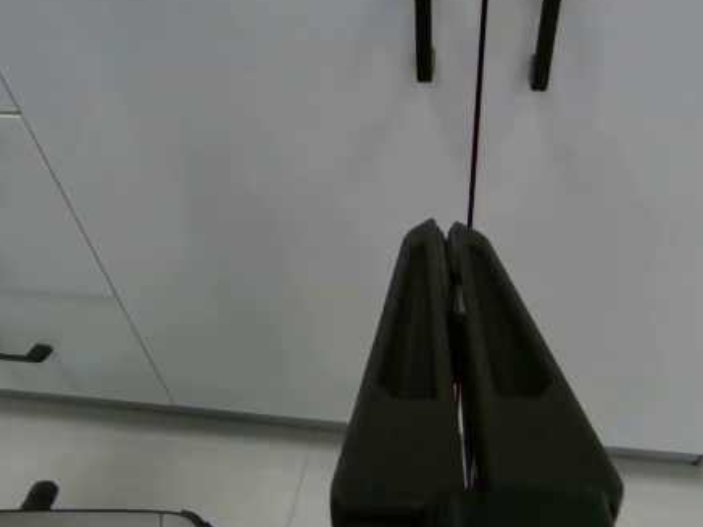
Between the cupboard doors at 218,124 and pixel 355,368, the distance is 12 inches.
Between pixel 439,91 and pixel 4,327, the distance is 24 inches.
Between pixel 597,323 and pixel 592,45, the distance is 11 inches.
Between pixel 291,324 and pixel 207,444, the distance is 13 inches.
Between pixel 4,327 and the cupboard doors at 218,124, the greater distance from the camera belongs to pixel 4,327.
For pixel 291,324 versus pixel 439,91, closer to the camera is pixel 439,91.
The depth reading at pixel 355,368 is 24 inches.
